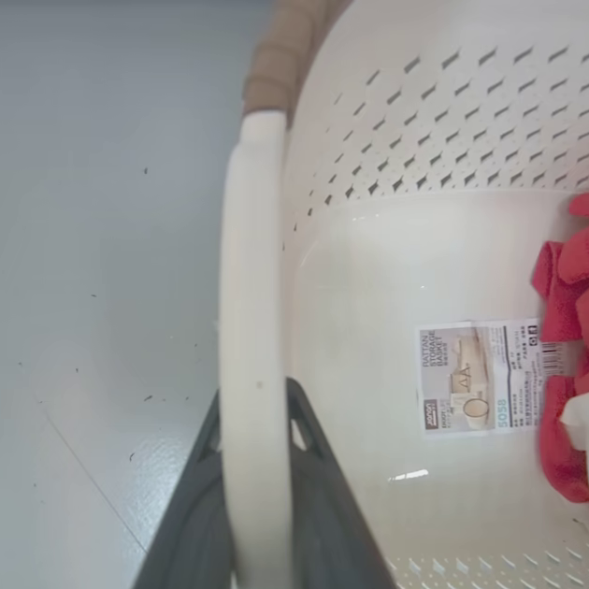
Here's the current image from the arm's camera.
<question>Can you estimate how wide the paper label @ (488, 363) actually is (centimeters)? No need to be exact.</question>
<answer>about 8 cm</answer>
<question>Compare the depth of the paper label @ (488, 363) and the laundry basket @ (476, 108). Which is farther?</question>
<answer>the paper label</answer>
